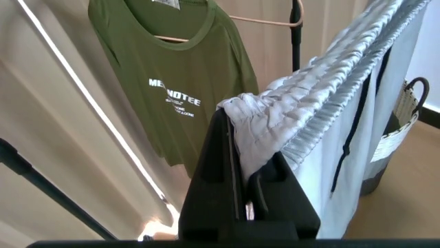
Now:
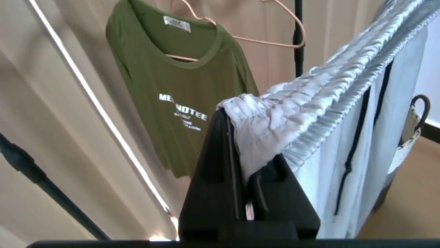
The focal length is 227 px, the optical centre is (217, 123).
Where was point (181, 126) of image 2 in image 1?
[174, 112]
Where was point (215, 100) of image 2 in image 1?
[208, 84]
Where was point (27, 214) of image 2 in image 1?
[18, 206]
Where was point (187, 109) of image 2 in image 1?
[179, 94]
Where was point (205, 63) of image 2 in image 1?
[197, 44]
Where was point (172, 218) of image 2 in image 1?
[169, 205]
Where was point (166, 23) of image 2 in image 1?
[153, 0]
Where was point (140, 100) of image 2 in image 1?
[130, 85]
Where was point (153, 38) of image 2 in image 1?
[140, 17]
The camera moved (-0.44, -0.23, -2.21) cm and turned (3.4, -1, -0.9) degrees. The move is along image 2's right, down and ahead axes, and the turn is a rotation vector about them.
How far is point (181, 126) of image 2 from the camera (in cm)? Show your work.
In image 1: (174, 112)
Lens distortion: small
Without the rotation = (174, 112) rotated by (-3.4, 1, 0.9) degrees = (178, 125)
Parallax in x = 178 − 181 = -3 px, too small to triangulate
Estimated depth ≈ 57.4 cm
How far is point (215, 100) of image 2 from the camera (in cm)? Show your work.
In image 1: (208, 84)
Lens distortion: small
Without the rotation = (208, 84) rotated by (-3.4, 1, 0.9) degrees = (213, 98)
Parallax in x = 213 − 215 = -2 px, too small to triangulate
Estimated depth ≈ 43.0 cm
